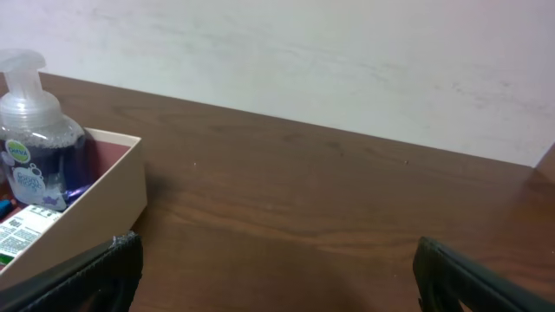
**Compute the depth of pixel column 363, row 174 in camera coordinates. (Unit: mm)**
475

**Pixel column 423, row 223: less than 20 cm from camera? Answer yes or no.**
no

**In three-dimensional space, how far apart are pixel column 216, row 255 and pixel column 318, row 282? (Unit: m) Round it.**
0.11

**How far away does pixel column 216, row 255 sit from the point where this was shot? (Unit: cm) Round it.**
29

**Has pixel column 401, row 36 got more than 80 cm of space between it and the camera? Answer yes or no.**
no

